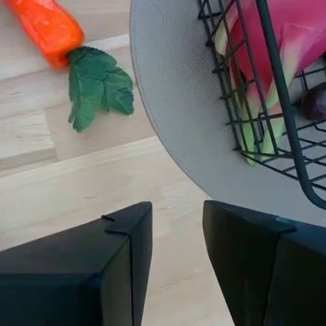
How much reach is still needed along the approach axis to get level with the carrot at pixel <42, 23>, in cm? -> 14.1 cm.
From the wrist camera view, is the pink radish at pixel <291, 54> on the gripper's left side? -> Nope.
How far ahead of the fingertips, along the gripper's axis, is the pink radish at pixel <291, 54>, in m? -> 0.118 m.
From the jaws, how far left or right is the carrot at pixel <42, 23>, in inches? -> 3.5 in left.
